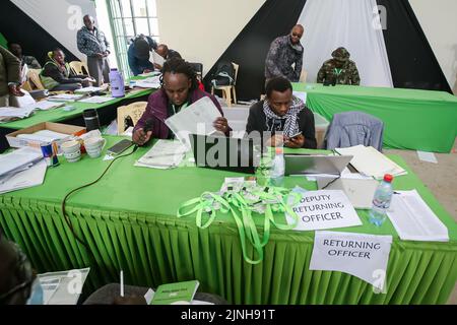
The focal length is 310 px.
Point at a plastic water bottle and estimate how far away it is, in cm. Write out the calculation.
Position in the image: (382, 201)
Endpoints: (375, 224), (388, 174)
Size in pixels = √((388 − 375)² + (224 − 174)²) = 52 px
Physical size ≈ 19.7 cm
Distance = focal length × physical size / size in pixels = 310 × 19.7 / 52 = 117.4 cm
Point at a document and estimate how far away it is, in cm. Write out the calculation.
Position in the image: (371, 161)
Endpoints: (336, 148), (405, 174)
Size in pixels = √((405 − 336)² + (174 − 148)²) = 74 px
Physical size ≈ 36.5 cm
Distance = focal length × physical size / size in pixels = 310 × 36.5 / 74 = 152.9 cm
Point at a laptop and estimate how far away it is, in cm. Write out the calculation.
Position in the image: (224, 153)
Endpoints: (191, 146), (259, 160)
Size in pixels = √((259 − 191)² + (160 − 146)²) = 69 px
Physical size ≈ 32.9 cm
Distance = focal length × physical size / size in pixels = 310 × 32.9 / 69 = 147.8 cm
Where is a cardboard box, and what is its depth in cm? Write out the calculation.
Position in the image: (44, 127)
Endpoints: (7, 139), (84, 128)
Size in pixels = √((84 − 7)² + (139 − 128)²) = 78 px
Physical size ≈ 47.6 cm
Distance = focal length × physical size / size in pixels = 310 × 47.6 / 78 = 189.2 cm
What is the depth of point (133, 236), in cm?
127.6
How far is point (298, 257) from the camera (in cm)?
118.1
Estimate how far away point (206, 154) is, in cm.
148.2
